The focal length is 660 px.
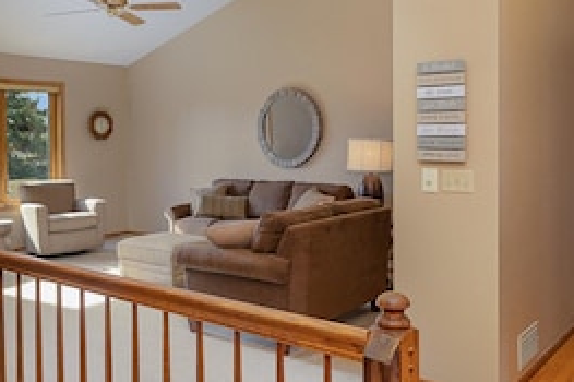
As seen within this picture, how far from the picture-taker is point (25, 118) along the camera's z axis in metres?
8.03

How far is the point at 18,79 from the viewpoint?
25.2 feet

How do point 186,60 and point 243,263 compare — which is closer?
point 243,263

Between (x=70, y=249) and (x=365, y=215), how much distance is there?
12.8 feet

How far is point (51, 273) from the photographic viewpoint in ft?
6.20

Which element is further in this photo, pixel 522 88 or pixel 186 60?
pixel 186 60

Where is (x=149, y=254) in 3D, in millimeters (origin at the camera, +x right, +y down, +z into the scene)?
(-1166, 519, 5537)

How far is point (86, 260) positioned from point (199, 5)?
3.20 m

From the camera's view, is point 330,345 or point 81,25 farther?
point 81,25

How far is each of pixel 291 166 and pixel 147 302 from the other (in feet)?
18.9

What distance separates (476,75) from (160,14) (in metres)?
5.24

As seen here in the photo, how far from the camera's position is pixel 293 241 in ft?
13.5

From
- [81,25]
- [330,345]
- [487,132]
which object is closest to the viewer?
[330,345]

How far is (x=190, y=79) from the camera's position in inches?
324

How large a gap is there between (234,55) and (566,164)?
4.47 meters

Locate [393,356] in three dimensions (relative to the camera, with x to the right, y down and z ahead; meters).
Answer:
(0.19, 0.30, 1.22)

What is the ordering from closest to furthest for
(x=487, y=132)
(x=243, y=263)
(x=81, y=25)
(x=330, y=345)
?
(x=330, y=345)
(x=487, y=132)
(x=243, y=263)
(x=81, y=25)

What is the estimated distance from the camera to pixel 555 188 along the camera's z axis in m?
4.07

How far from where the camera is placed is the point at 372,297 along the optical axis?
4.98 meters

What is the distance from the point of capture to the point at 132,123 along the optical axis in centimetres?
900

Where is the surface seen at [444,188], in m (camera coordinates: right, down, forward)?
(0.80, -0.02, 3.43)

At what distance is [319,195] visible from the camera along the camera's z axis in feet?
20.3

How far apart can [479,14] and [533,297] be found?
159 centimetres
